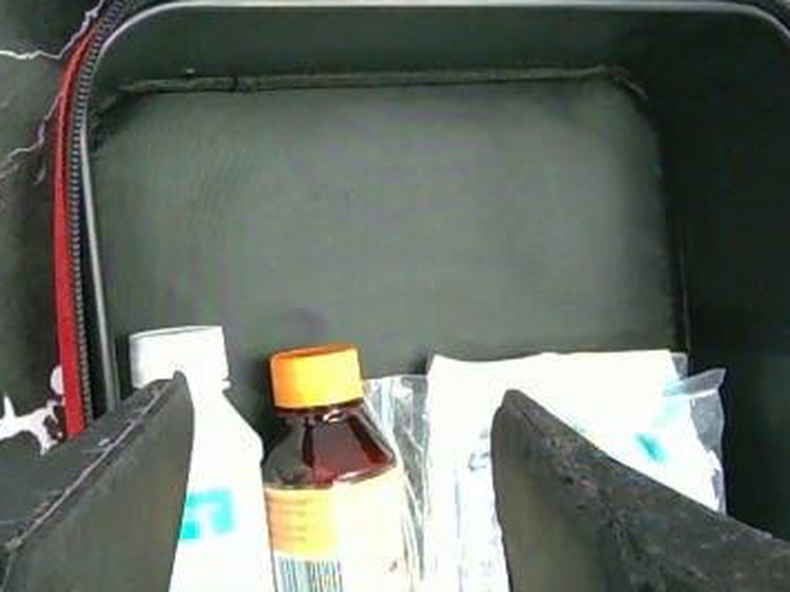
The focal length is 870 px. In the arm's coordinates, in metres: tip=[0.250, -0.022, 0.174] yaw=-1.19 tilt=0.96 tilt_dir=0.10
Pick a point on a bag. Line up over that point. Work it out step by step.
Bag: pixel (440, 78)
Going straight down, the gripper lands at: (199, 370)
Offset right in the image ≈ 0.094 m
Offset up in the image ≈ 0.106 m
Image right, in the arm's axes = (cos(yaw), sin(yaw)) = (cos(-1.19), sin(-1.19)) = (0.372, -0.928)
Image up, in the arm's axes = (-sin(yaw), cos(yaw)) = (0.928, 0.372)
Move = offset right · image right + offset up · image up = 0.094 · (0.372, -0.928) + 0.106 · (0.928, 0.372) = (0.133, -0.048) m
Goal = tip + move = (0.250, -0.022) + (0.133, -0.048) = (0.383, -0.070) m
Distance to move = √(0.133² + (-0.048)²) = 0.141 m
Already lined up (within 0.02 m)? 0.141 ≥ 0.02, so no
